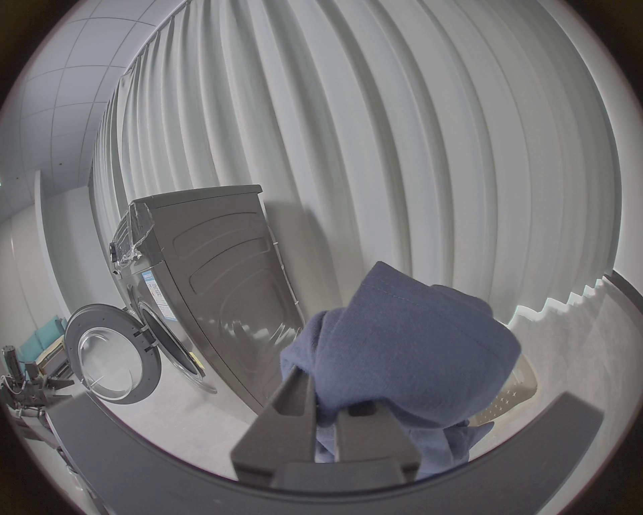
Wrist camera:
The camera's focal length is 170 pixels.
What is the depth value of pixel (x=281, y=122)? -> 61.8 cm
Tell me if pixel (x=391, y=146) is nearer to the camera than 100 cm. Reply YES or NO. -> YES
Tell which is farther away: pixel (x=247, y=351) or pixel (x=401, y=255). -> pixel (x=401, y=255)
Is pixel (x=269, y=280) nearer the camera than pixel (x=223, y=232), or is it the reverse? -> pixel (x=223, y=232)
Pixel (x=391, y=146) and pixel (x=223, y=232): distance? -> 61.9 cm
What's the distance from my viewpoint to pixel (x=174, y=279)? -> 27.0 cm
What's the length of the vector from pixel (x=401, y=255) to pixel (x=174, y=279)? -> 70.2 cm
